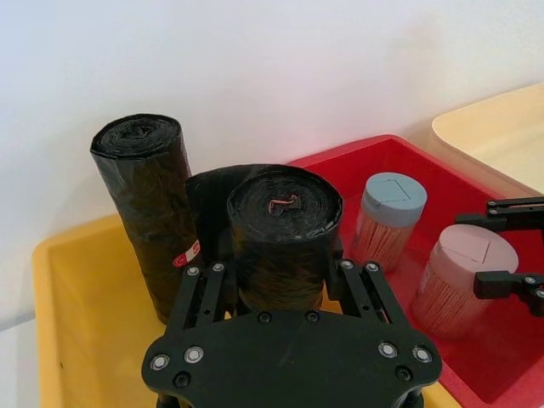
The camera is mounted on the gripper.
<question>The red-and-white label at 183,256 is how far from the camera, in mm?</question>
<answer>218 mm</answer>
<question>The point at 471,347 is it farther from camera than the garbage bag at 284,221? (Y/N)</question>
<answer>Y</answer>
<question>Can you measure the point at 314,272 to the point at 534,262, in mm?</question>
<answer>248 mm</answer>
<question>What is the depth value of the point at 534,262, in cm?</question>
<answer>28.5 cm</answer>
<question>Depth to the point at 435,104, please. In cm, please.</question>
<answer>42.4 cm</answer>
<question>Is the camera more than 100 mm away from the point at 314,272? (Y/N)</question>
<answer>Y</answer>
